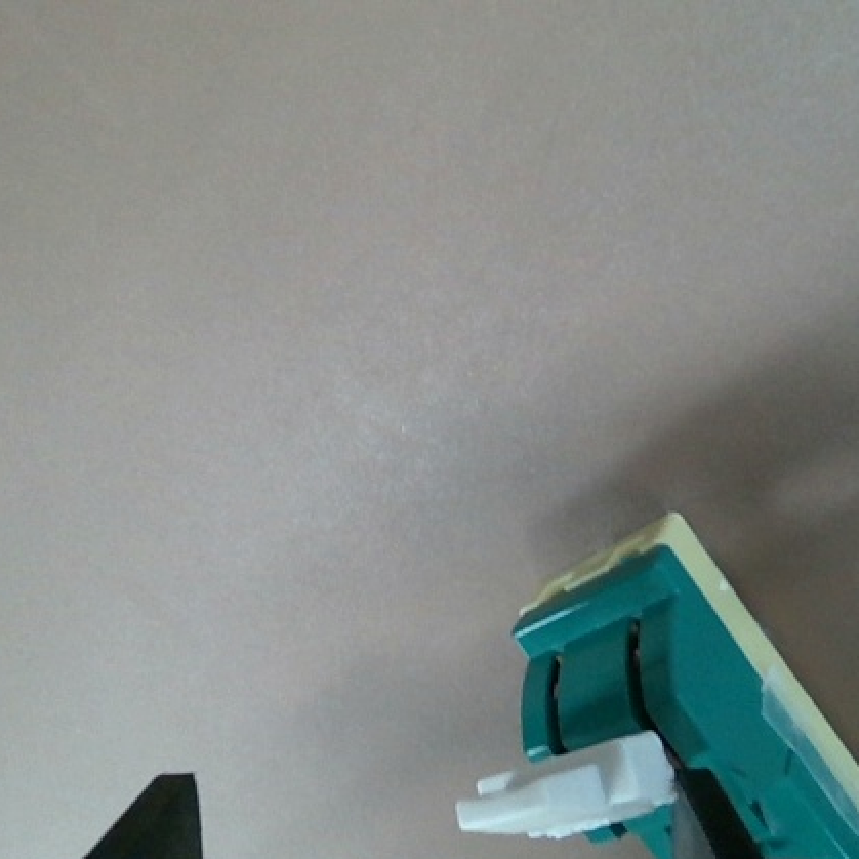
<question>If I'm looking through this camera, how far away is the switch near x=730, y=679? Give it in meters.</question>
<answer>0.166</answer>
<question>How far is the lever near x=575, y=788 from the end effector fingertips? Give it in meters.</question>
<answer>0.031</answer>
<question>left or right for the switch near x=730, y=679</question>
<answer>right</answer>
